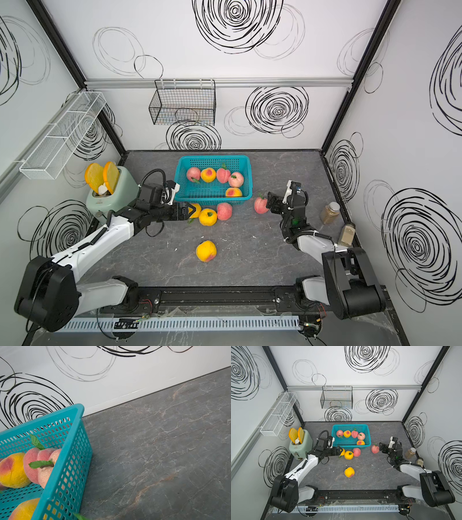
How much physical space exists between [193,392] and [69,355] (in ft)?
1.205

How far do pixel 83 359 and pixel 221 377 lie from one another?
1.286ft

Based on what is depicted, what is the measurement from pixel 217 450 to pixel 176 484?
0.091 metres

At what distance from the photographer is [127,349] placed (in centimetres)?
41.1

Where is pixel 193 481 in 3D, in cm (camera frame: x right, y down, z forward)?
(12.5, 7.2, 20.2)

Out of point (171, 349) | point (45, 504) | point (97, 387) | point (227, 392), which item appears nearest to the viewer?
point (45, 504)

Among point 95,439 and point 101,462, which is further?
point 95,439

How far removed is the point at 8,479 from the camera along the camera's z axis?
13.32 inches

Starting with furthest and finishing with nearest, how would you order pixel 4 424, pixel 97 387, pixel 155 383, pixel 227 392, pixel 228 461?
pixel 4 424 > pixel 97 387 > pixel 155 383 > pixel 227 392 > pixel 228 461

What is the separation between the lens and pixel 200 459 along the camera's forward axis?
0.725 feet

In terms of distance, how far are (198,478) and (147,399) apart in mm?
269

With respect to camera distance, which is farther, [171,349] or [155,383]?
[155,383]

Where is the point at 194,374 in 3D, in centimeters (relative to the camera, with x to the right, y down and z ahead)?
(24.7, -16.9, 41.2)

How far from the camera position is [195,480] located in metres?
0.202

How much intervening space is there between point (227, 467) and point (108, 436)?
0.882 ft

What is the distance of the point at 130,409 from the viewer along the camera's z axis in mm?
420

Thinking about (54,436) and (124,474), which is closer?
(124,474)

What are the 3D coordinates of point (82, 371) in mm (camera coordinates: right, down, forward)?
(-98, -178, 468)

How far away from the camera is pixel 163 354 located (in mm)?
400

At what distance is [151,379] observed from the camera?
44.4cm

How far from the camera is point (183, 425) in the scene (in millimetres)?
288

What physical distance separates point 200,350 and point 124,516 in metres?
0.441

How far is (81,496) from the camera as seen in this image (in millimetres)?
270
